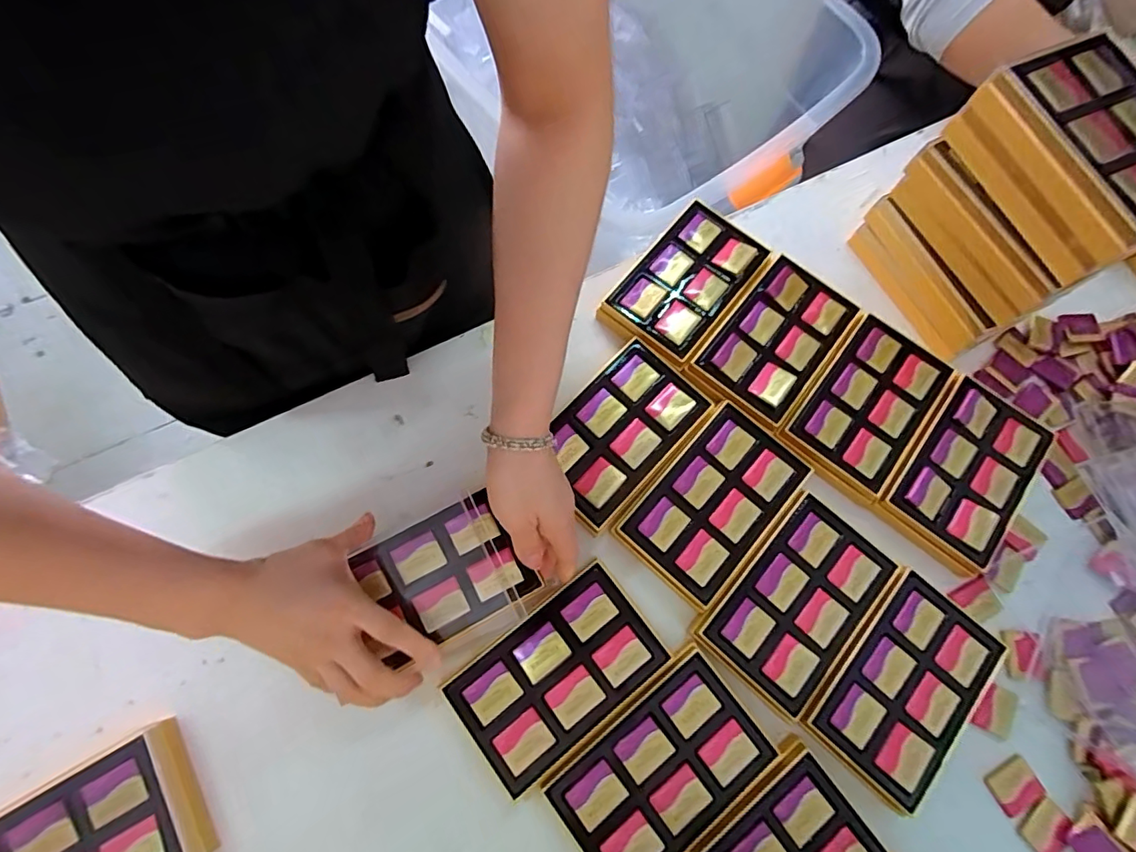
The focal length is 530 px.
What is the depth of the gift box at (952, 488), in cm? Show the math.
Endpoints: (1013, 405), (920, 548)
Real size ≈ 16.0 cm
Apparent size = √((1013 − 920)² + (548 − 405)²) = 171 px
Distance = focal length × real size / apparent size = 530 × 16.0 / 171 = 49.6 cm
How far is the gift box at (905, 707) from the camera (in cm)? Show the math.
Endpoints: (965, 613), (855, 772)
Real size ≈ 16.3 cm
Apparent size = √((965 − 855)² + (772 − 613)²) = 193 px
Distance = focal length × real size / apparent size = 530 × 16.3 / 193 = 44.8 cm
